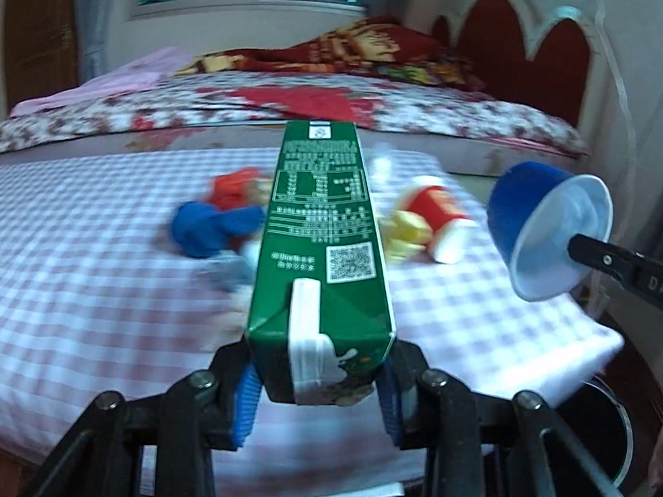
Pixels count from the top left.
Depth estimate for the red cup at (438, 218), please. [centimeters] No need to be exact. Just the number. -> 31
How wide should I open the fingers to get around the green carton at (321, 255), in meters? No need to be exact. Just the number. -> 0.04
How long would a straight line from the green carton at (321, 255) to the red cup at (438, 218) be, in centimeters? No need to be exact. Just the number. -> 24
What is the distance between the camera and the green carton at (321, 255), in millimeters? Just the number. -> 100
